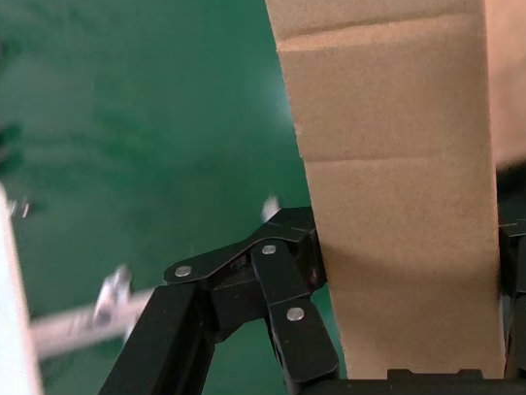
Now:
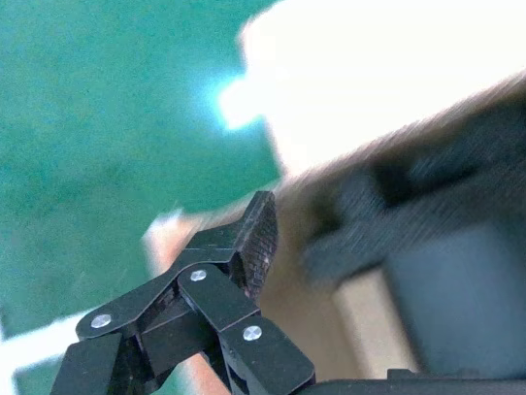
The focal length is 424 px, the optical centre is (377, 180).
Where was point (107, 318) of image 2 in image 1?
on the gripper
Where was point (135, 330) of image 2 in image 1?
on the gripper
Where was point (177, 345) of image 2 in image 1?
on the gripper
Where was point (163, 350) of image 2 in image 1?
on the gripper
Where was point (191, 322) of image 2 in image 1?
on the gripper
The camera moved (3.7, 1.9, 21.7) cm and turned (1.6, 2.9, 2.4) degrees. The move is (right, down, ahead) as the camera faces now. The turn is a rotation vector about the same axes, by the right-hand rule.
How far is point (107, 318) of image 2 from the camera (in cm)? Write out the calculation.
Same point in image 1: it moves with the camera, so can't triangulate
Depth by eye ≈ 9.3 cm
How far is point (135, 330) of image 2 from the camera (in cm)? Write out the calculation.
Same point in image 1: it moves with the camera, so can't triangulate
Depth by eye ≈ 9.3 cm
